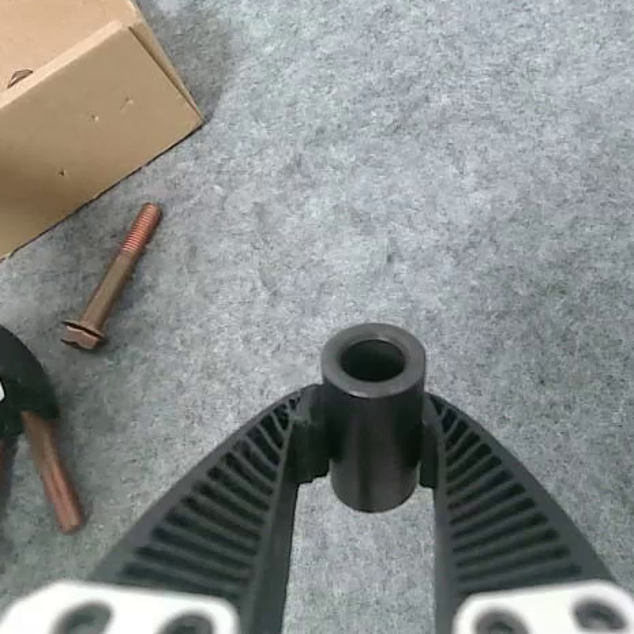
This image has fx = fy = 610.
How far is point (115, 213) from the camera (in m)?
0.30
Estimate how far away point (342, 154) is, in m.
0.29
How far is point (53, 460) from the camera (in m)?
0.26
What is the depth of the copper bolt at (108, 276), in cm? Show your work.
Actual span ≈ 7.1 cm
Edge pixels: (78, 346), (140, 207)
Span in pixels = √((140 − 78)² + (346 − 207)²) = 152 px
Depth = focal length × actual span ÷ span in pixels = 610 × 7.1 ÷ 152 = 28.5 cm
